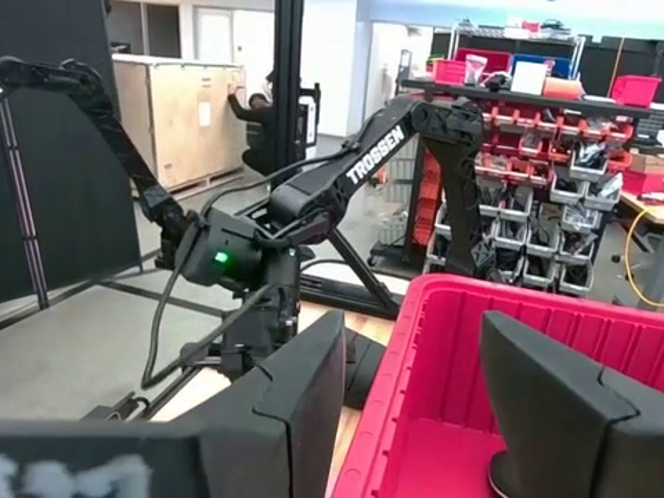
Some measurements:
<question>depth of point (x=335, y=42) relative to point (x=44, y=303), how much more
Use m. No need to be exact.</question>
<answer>2.6 metres</answer>
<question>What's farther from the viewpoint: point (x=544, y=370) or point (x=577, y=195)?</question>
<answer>Point (x=577, y=195)</answer>
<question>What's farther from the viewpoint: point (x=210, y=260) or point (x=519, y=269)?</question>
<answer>Point (x=519, y=269)</answer>
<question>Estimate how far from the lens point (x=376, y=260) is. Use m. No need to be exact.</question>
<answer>3.0 metres</answer>
